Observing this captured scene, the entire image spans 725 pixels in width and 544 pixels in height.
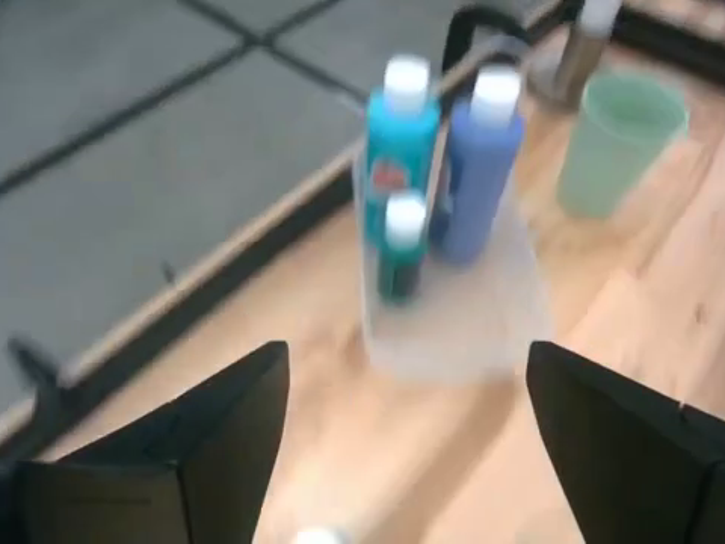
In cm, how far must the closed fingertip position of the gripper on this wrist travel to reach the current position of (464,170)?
25.2

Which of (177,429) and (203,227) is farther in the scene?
(203,227)

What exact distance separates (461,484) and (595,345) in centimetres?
15.6

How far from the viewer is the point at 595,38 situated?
1.631ft

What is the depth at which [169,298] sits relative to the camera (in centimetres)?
38.6

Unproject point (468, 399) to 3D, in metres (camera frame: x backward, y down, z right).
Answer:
(-0.358, 0.094, 0.079)

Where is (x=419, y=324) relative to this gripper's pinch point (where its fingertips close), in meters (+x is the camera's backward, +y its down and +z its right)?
(-0.281, 0.022, 0.033)

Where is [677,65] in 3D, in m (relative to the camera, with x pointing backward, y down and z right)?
(-0.582, -0.250, 0.383)

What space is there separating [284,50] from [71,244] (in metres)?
1.16

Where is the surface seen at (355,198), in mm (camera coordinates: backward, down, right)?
(-441, -66, -6)

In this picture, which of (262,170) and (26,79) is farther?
(26,79)

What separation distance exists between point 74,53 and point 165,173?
0.86 metres

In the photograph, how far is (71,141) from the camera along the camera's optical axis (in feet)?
5.74

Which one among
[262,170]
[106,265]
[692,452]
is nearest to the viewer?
[692,452]

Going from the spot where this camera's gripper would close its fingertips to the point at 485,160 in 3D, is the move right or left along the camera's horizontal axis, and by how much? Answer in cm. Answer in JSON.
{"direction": "right", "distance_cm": 7.0}

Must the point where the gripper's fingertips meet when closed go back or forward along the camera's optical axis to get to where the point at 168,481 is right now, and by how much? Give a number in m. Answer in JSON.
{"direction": "back", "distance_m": 0.056}

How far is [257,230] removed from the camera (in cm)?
42.6

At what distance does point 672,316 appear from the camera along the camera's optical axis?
0.40 metres

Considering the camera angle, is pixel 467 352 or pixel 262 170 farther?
pixel 262 170

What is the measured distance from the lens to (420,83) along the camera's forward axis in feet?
0.99

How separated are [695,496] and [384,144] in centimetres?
29.4

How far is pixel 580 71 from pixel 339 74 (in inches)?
62.67

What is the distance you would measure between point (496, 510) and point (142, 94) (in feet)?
6.61

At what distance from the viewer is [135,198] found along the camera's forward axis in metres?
1.61

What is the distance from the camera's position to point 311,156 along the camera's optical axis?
1.71 metres

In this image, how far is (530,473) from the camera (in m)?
0.33

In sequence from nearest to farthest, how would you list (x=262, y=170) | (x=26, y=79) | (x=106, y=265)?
(x=106, y=265) < (x=262, y=170) < (x=26, y=79)
